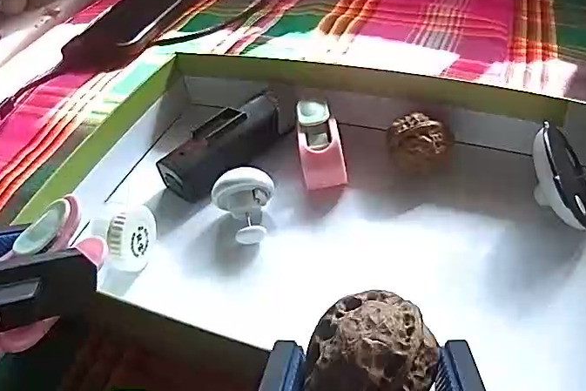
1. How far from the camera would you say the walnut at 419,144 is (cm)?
22.5
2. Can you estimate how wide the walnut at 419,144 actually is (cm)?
2.8
